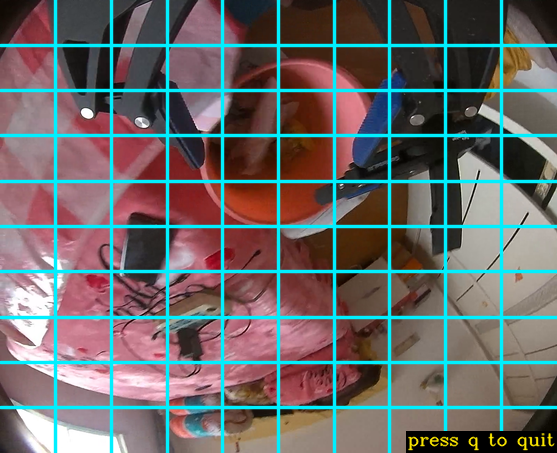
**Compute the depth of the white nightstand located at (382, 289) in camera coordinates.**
About 140.9 cm

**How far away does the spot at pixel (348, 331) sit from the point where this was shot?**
About 125.7 cm

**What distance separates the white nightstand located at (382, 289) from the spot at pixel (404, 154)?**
About 155.3 cm

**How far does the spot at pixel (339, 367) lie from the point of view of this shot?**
About 105.5 cm

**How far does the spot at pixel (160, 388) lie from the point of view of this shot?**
About 82.0 cm

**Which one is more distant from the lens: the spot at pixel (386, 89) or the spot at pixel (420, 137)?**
The spot at pixel (420, 137)

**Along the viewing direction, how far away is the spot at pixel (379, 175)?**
About 14.9 cm

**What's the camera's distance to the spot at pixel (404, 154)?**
About 13.8 cm

